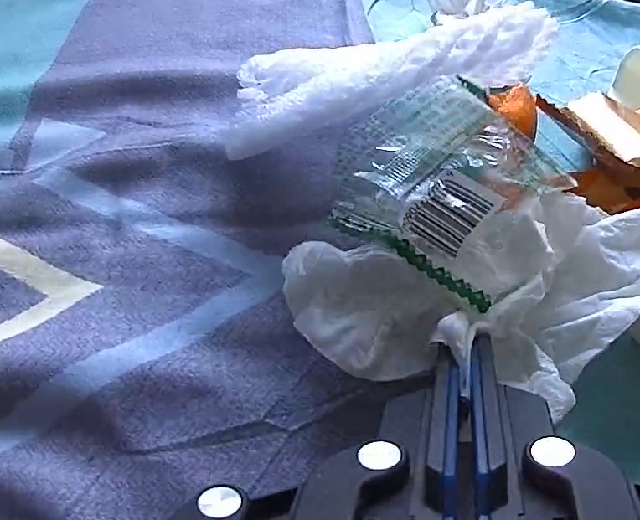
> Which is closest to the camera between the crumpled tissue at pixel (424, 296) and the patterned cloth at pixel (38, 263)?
I'd say the crumpled tissue.
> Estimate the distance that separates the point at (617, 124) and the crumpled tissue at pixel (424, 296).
About 13 centimetres.
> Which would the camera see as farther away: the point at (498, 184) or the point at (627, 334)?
It would be the point at (627, 334).
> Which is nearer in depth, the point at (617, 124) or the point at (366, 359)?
The point at (366, 359) is closer.
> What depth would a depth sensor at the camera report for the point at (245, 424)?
Roughly 13 centimetres.
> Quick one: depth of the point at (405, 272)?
The point at (405, 272) sits about 13 centimetres away.
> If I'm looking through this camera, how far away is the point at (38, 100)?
It's 20 centimetres away.
